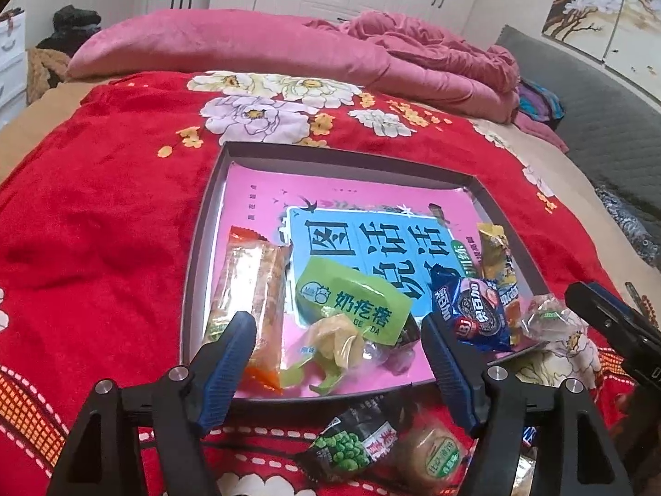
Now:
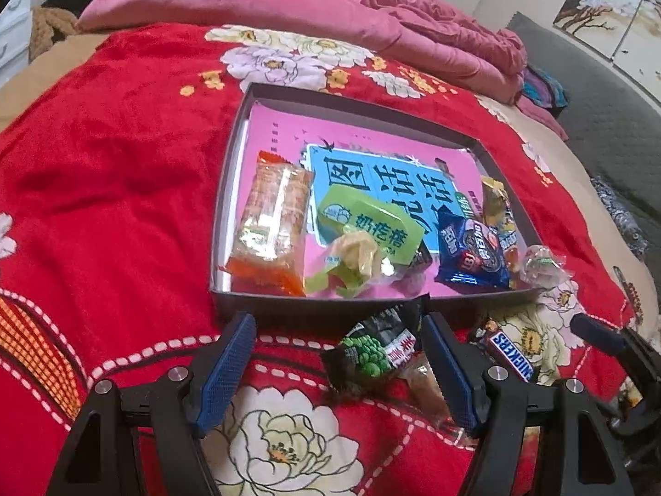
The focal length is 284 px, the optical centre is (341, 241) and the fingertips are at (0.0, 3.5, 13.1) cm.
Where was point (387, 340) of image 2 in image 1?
[366, 433]
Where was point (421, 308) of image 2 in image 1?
[403, 399]
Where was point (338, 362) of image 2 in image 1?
[313, 459]
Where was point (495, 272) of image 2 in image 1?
[494, 335]
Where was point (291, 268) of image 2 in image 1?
[263, 364]
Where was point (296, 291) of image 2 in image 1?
[271, 384]
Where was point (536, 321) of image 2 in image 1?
[542, 373]
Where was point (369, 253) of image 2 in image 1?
[346, 342]
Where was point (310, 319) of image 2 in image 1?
[287, 411]
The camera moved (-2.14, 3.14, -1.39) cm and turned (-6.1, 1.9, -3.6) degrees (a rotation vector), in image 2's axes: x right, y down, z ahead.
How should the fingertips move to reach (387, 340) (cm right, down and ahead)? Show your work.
In image 1: (366, 433)
Lens distortion: too large to triangulate
Depth: about 14.4 cm
Right of the camera: about 2.5 cm
Down from the camera: about 5.2 cm
From the fingertips = (right, down, depth) - fingertips = (2.5, 5.2, 14.4) - (0.0, 3.5, 13.1) = (2.5, 1.7, 1.3) cm
If I closed now, would that point be between the fingertips? no
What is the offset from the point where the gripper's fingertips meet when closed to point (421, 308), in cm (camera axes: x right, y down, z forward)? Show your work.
In image 1: (403, 399)
Lens distortion: too large to triangulate
Depth: about 14.8 cm
Right of the camera: about 4.4 cm
Down from the camera: about 3.6 cm
From the fingertips = (right, down, depth) - fingertips = (4.4, 3.6, 14.8) - (0.0, 3.5, 13.1) = (4.4, 0.1, 1.7) cm
If I closed now, would that point be between the fingertips? no
